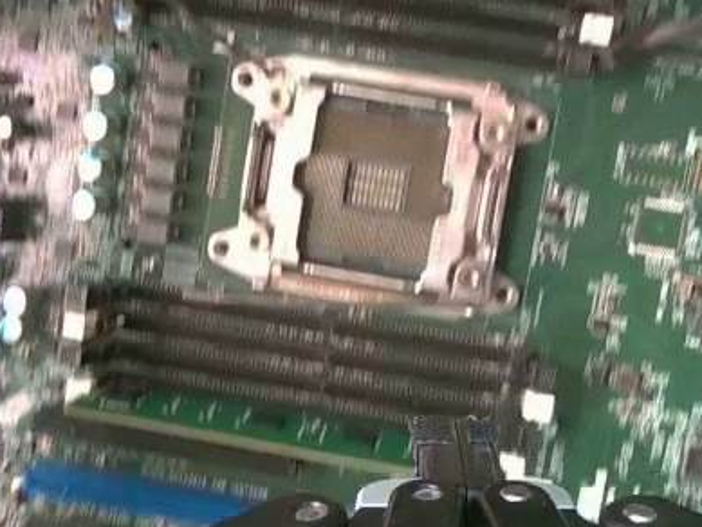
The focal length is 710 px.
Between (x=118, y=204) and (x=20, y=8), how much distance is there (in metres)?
0.073

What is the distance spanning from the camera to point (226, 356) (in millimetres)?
243

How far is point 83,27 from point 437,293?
14.6cm

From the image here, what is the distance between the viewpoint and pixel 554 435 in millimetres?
235

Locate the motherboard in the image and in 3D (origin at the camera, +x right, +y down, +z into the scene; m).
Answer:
[665, 255], at (0.101, -0.002, 0.222)

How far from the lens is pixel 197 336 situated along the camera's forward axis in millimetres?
244

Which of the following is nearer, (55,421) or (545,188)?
(545,188)

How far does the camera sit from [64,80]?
24.0 centimetres

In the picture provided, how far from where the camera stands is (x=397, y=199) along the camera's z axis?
228 millimetres

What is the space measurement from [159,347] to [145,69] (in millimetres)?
92

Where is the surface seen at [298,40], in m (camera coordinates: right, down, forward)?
(-0.017, -0.072, 0.227)

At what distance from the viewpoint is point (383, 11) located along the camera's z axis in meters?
0.221

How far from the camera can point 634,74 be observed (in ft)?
0.706

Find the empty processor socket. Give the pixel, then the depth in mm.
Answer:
(374, 186), 229 mm

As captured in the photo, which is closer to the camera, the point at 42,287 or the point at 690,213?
the point at 690,213

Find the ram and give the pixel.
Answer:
(248,430)

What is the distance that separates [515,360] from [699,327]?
0.200 ft

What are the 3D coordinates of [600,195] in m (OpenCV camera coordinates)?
(0.080, -0.022, 0.222)

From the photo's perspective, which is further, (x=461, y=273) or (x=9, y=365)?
(x=9, y=365)

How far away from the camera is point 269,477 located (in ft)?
0.819
